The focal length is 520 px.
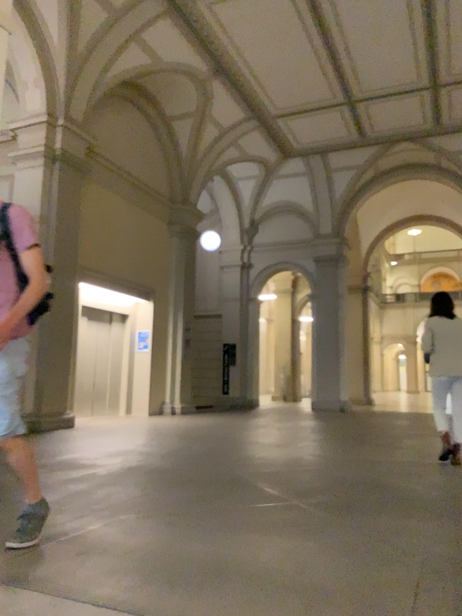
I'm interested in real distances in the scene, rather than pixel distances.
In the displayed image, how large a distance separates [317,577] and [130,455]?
119 inches

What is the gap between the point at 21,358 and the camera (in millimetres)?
2273

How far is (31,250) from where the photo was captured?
2324mm

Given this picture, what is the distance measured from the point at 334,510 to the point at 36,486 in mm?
1706

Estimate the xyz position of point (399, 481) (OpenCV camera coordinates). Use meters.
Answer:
(1.27, 1.32, 3.92)

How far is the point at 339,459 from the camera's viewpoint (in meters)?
4.75

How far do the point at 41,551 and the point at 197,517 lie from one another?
2.88 feet

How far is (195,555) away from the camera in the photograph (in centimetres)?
229

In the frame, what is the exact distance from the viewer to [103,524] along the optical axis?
2717 mm

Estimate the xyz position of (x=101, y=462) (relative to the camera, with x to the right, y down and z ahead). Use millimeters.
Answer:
(-1118, 1330, 4422)

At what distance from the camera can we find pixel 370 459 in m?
4.75

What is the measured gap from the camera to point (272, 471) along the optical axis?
4211 mm

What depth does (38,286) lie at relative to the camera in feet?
7.70

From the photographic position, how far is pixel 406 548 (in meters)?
2.44

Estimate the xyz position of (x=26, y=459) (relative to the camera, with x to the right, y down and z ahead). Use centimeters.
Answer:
(-95, 71, 239)
